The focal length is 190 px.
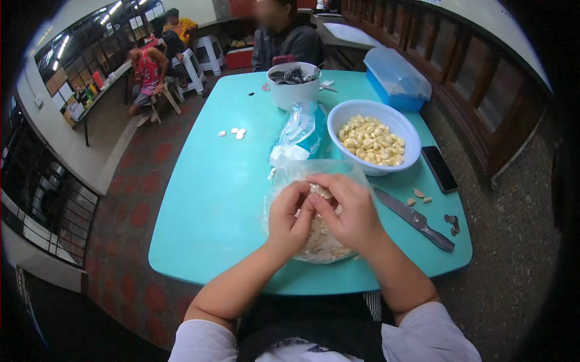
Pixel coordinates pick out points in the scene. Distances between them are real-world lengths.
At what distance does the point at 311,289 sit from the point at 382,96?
2.338 ft

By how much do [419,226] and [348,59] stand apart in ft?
5.16

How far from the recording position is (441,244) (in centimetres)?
32.6

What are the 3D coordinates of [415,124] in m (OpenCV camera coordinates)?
(0.492, -0.232, 0.536)

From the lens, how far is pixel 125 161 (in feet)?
5.20

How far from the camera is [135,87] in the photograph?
1535 millimetres

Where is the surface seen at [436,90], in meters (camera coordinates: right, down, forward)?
(0.559, -0.351, 0.436)

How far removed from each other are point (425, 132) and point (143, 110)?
8.985 ft

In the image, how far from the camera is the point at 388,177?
440mm

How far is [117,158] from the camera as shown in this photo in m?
1.64

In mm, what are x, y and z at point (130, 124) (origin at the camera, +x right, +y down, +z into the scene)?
(-2132, -862, 1813)

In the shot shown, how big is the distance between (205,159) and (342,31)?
3.294 feet

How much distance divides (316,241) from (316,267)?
6.8 cm

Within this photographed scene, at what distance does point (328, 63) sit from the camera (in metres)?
1.81

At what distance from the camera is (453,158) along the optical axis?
0.45m

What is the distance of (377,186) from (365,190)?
24.3 centimetres

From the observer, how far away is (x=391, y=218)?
38.2 cm

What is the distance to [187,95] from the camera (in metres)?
2.11
